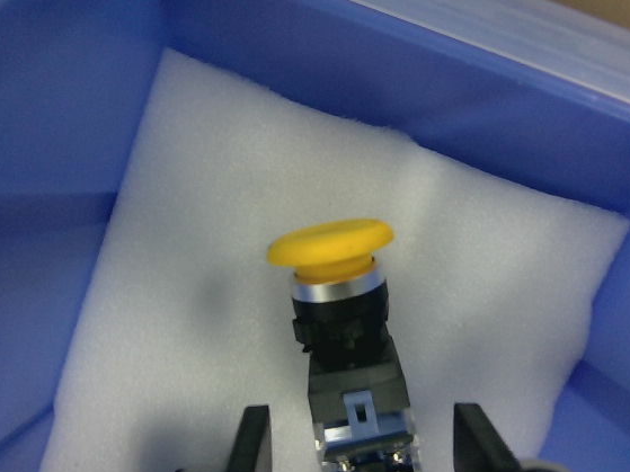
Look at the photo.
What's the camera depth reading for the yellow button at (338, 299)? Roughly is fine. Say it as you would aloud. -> Fifteen centimetres.
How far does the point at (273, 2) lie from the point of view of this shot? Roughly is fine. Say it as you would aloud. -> Fifteen centimetres.
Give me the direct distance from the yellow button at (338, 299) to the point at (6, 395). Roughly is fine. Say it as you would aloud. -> Ten centimetres.
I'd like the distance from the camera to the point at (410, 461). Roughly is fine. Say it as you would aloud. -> Fifteen centimetres.
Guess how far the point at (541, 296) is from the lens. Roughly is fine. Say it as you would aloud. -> Nineteen centimetres.
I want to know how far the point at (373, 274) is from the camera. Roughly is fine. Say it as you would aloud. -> Sixteen centimetres.
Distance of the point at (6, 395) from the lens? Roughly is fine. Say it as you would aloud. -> Sixteen centimetres.
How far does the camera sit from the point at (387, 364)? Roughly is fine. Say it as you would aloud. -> Fifteen centimetres.
